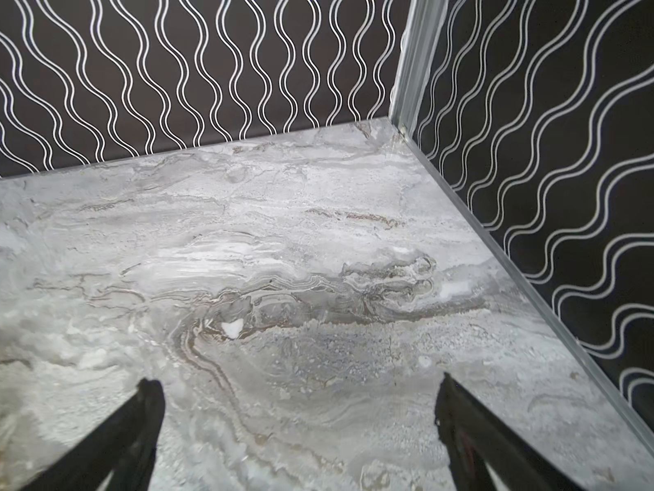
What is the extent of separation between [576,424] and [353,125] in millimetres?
432

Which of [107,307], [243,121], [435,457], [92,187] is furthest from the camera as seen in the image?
[243,121]

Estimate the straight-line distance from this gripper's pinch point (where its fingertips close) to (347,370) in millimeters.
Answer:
161

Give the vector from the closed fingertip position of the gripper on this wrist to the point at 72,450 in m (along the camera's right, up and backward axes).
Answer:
(-0.050, 0.003, 0.035)

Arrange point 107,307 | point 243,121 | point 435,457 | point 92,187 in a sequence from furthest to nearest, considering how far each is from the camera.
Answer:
point 243,121 → point 92,187 → point 107,307 → point 435,457

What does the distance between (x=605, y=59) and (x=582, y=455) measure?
0.29 m

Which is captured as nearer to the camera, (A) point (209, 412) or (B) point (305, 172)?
(A) point (209, 412)

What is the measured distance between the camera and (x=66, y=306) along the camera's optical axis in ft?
0.87

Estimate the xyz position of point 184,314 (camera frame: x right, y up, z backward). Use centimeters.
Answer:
(-14.5, -6.5, -26.8)

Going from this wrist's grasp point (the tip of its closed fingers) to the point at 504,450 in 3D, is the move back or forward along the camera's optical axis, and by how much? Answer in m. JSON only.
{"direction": "back", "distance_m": 0.024}

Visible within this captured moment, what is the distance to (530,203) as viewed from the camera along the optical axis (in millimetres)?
331

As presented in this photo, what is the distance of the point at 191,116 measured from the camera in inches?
17.18

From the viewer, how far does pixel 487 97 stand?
35.8 centimetres

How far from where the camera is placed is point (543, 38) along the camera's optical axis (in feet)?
0.92

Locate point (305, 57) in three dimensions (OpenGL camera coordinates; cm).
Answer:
(-3.5, 27.7, -42.3)

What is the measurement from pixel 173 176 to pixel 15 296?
8.67 inches

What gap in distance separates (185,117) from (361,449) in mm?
484

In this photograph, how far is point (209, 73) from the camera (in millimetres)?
401

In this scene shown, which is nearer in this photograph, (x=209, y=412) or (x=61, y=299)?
(x=209, y=412)

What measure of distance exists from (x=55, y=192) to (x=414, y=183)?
0.51m

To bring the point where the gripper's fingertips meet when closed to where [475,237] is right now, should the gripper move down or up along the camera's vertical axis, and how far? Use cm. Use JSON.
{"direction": "up", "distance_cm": 5.7}

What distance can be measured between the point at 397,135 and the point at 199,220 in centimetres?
33.1

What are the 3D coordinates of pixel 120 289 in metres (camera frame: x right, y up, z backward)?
(-0.224, -0.045, -0.280)

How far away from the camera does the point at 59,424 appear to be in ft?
0.68

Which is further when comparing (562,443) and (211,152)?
(211,152)

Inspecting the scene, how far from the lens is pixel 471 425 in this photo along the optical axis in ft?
0.27

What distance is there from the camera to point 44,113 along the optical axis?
37.1 cm
